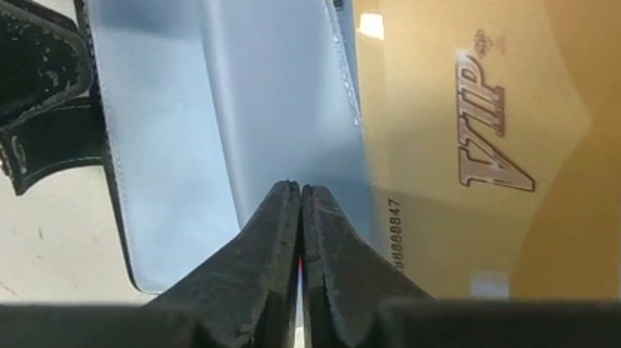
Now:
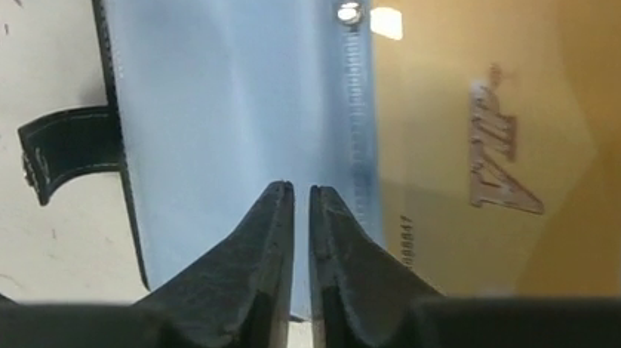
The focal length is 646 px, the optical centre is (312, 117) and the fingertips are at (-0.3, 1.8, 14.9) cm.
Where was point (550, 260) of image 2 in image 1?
[544, 241]
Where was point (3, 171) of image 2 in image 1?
out of view
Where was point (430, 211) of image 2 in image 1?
[418, 191]
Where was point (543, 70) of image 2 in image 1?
[531, 36]
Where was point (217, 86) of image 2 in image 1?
[196, 70]
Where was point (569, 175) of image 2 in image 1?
[562, 149]
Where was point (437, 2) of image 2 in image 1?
out of view
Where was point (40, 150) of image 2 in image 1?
[17, 138]
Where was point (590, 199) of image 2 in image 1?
[585, 174]
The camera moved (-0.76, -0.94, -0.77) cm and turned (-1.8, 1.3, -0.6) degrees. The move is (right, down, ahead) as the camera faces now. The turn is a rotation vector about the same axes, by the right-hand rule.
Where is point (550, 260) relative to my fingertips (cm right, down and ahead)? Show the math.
In image 1: (544, 241)
Lens distortion: small
With the camera's turn undone = (544, 241) rotated by (1.8, -1.3, 0.6) degrees = (525, 222)
Disparity in y = 222 - 260 = -38 px
Pixels from centre = 222 - 117 = 105 px
Depth = (focal length * move down - pixels from centre * move ahead) / disparity = (646 * (-0.94) - 105 * (-0.77)) / (-38) = (-607.24 - (-80.85)) / (-38) = -526.39 / (-38) = 13.9 cm
Right of the camera = (x - centre x) * depth / focal length = (550 - 312) * 13.9 / 646 = 5.1 cm
Down from the camera = (y - centre y) * depth / focal length = (260 - 117) * 13.9 / 646 = 3.1 cm
Offset = (right, down, depth) - fingertips = (5.1, 3.1, 13.9) - (-0.3, 1.8, 14.9) = (5.4, 1.3, -1.0) cm
Between the fingers? no
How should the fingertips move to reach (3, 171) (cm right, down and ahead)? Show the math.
In image 1: out of view, so can't triangulate
Depth by eye ~ 22.9 cm
Right of the camera = (x - centre x) * depth / focal length = (3 - 312) * 22.9 / 646 = -11.0 cm
Down from the camera = (y - centre y) * depth / focal length = (171 - 117) * 22.9 / 646 = 1.9 cm
Offset = (right, down, depth) - fingertips = (-11.0, 1.9, 22.9) - (-0.3, 1.8, 14.9) = (-10.7, 0.1, 8.0) cm
Between the fingers? no
